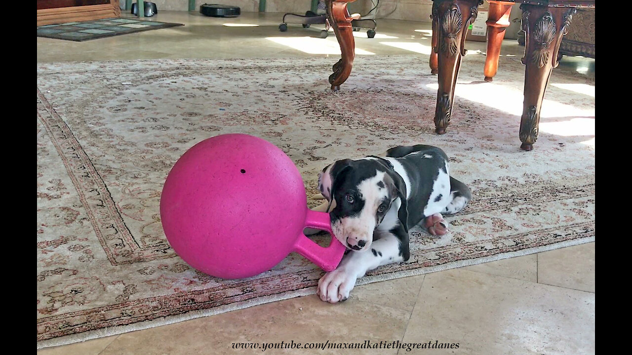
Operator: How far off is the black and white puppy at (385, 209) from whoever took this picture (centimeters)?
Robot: Roughly 190.8 centimeters
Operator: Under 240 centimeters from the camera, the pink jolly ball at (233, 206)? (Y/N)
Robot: Y
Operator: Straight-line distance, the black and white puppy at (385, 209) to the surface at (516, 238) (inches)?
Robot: Roughly 16.5 inches
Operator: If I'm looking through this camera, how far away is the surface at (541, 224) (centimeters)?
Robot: Roughly 223.1 centimeters
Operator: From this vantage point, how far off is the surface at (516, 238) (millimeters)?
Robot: Roughly 2148 millimeters
